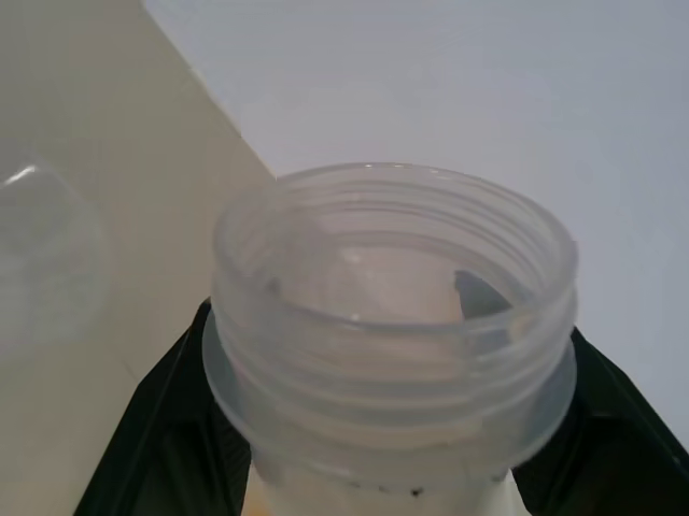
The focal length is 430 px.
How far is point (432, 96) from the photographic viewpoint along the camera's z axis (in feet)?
1.289

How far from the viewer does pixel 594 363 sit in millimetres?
74

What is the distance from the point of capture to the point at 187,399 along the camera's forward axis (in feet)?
0.199

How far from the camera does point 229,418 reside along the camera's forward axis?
0.213 ft

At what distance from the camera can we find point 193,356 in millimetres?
67

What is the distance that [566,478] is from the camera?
0.066m

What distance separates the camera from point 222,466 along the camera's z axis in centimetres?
6.5

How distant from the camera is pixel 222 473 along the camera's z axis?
65 millimetres

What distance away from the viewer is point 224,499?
0.226 feet
